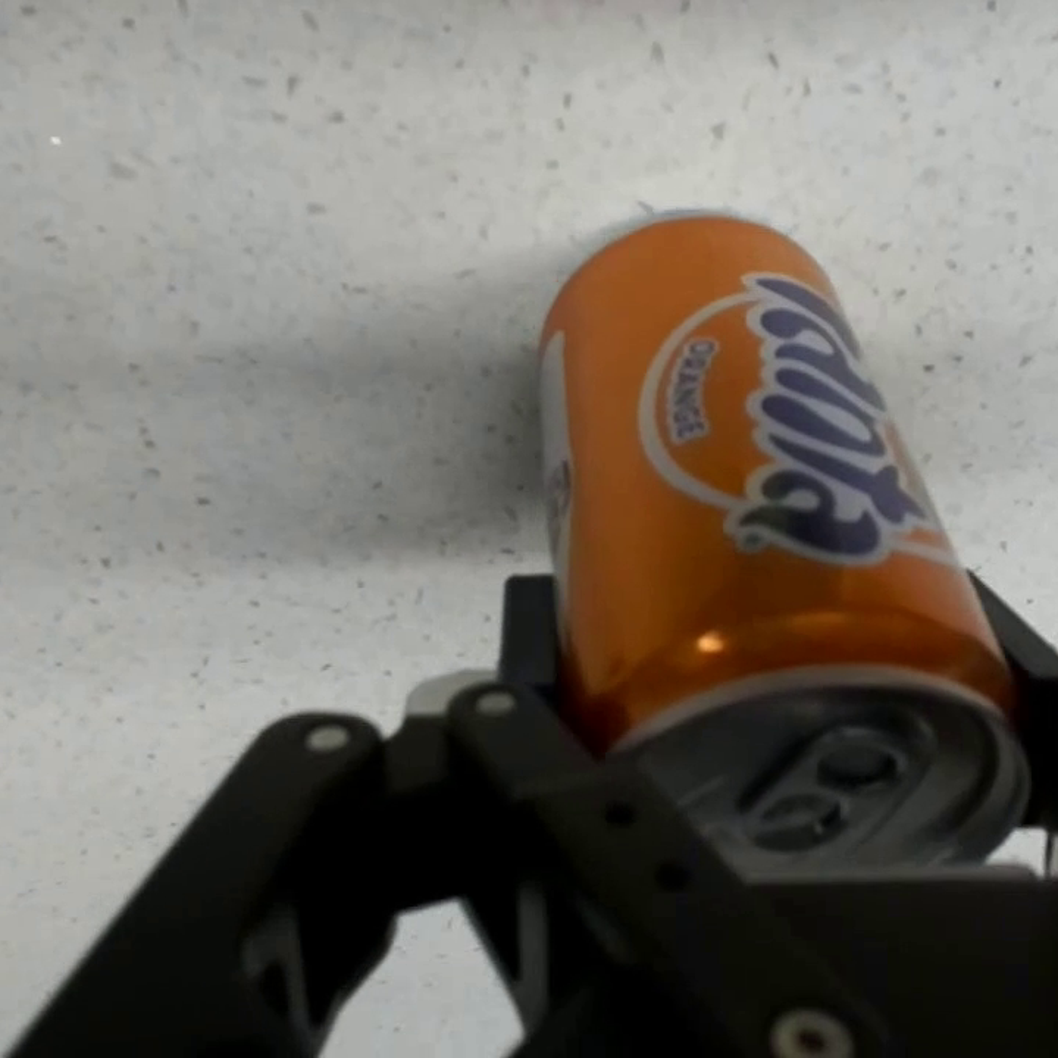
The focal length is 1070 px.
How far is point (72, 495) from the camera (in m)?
0.224
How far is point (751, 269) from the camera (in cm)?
17.5
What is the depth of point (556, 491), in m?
0.167
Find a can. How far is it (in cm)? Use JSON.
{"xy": [786, 670], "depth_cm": 12.2}
